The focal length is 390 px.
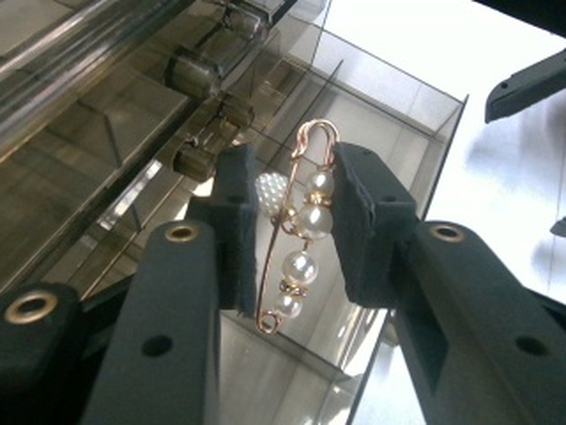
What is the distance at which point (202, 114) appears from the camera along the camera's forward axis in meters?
0.117

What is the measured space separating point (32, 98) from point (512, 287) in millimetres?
83

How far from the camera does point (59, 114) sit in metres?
0.064

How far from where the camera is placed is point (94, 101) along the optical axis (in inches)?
2.80

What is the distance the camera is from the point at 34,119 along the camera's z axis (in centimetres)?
5.9

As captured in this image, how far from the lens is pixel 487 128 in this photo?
0.235 meters

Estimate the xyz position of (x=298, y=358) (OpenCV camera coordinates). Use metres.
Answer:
(0.006, 0.056, 0.146)

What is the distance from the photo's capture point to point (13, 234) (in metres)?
0.067

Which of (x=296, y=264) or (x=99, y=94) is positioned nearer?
(x=99, y=94)

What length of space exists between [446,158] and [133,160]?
0.553ft

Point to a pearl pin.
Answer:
[296, 232]

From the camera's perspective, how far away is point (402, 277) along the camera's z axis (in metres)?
0.082

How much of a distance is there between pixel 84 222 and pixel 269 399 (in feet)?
0.302

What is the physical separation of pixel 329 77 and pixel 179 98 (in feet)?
0.483

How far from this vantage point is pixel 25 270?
0.075 meters

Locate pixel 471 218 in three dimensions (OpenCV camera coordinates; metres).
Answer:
(0.095, 0.003, 0.197)

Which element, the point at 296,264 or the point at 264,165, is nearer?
the point at 296,264

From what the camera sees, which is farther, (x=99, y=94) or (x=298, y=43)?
(x=298, y=43)
